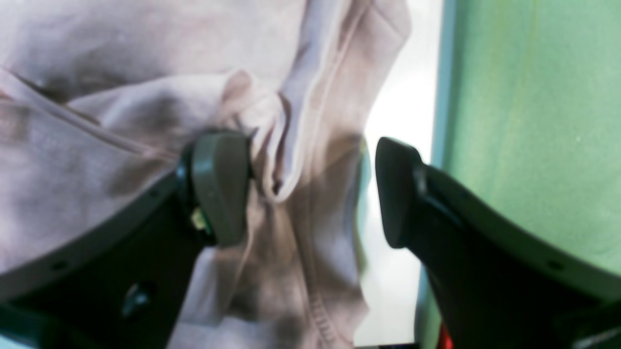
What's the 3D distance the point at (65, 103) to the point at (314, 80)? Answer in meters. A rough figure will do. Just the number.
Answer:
0.09
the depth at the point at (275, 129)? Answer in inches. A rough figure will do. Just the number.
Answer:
4
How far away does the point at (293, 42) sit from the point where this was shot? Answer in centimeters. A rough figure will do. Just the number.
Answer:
10
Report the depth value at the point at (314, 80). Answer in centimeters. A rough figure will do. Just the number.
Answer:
10
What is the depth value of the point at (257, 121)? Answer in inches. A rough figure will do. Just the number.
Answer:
4
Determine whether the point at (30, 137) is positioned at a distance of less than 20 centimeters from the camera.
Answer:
yes
